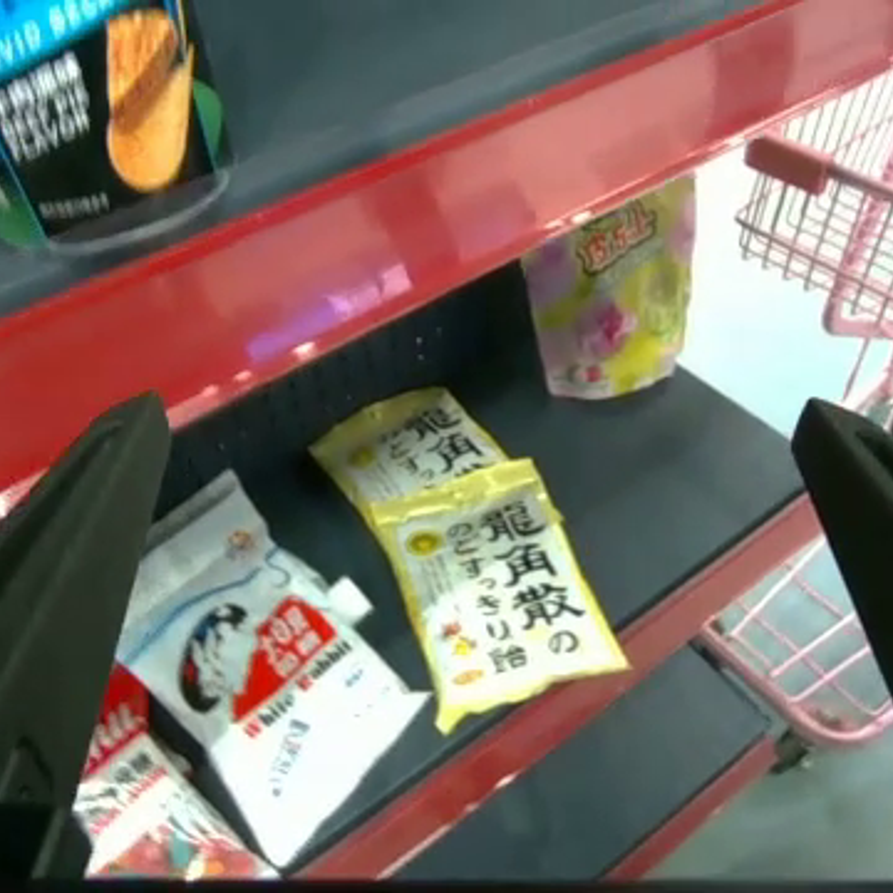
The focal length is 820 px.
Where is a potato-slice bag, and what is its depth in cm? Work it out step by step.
Position in the image: (507, 618)
Endpoints: (410, 619), (574, 561)
Size in the image = sqrt((574 - 410)**2 + (619 - 561)**2) = 174 px
True size ~ 12.6 cm
Distance = focal length * true size / size in the image = 820 * 12.6 / 174 = 59.4 cm
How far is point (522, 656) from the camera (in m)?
0.554
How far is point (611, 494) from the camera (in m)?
0.672
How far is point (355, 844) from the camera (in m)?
0.513
